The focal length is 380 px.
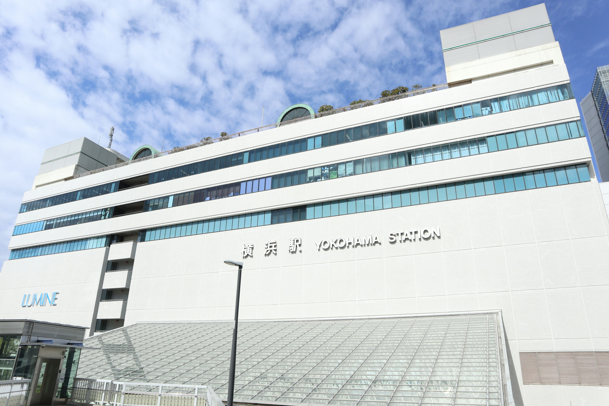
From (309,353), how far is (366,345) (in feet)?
11.4

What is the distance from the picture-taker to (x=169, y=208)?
42.5m

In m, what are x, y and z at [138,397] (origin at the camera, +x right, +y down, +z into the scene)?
(-7.92, 9.28, 18.08)

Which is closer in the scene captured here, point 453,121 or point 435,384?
point 435,384

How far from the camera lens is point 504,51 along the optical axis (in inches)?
1273

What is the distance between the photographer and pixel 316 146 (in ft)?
121

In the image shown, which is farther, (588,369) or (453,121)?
(453,121)

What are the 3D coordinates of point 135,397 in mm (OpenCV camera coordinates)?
(-8097, 9306, 18125)

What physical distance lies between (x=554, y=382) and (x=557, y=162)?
14721 mm

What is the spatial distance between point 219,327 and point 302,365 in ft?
45.4

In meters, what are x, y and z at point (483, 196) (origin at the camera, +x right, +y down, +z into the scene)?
(13.67, -0.51, 28.81)

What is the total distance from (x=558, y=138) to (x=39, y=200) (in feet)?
204

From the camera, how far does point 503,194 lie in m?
28.2

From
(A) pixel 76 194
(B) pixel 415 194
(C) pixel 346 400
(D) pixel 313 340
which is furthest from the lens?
(A) pixel 76 194

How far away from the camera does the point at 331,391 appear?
1747cm

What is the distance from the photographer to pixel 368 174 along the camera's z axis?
33250mm

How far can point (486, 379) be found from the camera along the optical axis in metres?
16.1

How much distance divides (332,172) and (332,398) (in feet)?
70.6

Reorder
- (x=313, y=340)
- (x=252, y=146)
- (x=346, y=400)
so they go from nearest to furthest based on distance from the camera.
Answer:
(x=346, y=400) < (x=313, y=340) < (x=252, y=146)

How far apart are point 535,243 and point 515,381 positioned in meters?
9.17

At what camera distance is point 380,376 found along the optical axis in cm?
1812

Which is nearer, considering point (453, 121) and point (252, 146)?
point (453, 121)

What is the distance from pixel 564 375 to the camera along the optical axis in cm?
2309
